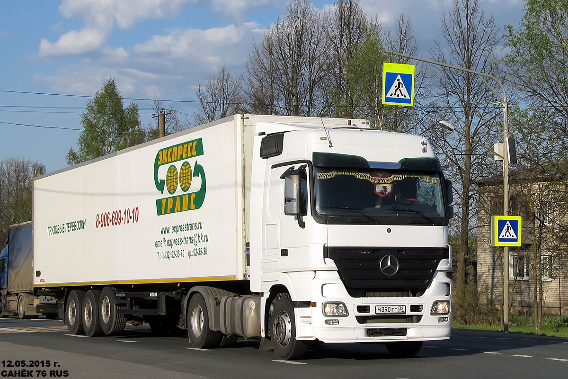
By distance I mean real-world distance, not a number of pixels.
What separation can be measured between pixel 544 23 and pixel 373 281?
819 inches

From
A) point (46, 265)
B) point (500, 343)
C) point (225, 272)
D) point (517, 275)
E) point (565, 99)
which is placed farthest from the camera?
point (517, 275)

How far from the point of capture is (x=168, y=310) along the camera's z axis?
1606 centimetres

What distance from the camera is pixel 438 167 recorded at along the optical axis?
1229 cm

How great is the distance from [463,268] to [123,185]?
2897 cm

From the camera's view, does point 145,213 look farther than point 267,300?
Yes

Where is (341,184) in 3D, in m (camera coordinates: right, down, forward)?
(0.84, -0.07, 11.55)

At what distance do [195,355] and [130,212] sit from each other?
15.4 feet

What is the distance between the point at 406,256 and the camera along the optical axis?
1159 cm

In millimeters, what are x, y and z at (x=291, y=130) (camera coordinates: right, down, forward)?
(115, -914, 12328)

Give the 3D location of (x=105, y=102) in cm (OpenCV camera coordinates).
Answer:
(-1455, -713, 6438)

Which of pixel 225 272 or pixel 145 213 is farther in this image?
pixel 145 213

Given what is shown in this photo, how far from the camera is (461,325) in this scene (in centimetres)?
2695

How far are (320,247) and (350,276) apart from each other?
600 millimetres

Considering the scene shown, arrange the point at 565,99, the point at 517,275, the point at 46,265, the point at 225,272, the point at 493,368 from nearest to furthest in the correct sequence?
the point at 493,368 < the point at 225,272 < the point at 46,265 < the point at 565,99 < the point at 517,275

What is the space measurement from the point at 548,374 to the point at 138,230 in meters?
9.22

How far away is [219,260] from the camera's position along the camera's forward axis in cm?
1362

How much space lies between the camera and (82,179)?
19.4 m

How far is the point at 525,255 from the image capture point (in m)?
34.6

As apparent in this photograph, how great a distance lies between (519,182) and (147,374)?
78.7 ft

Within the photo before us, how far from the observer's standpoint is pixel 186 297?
14.9 meters

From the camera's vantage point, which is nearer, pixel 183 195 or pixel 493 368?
pixel 493 368

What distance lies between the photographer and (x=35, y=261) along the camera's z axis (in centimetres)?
2198
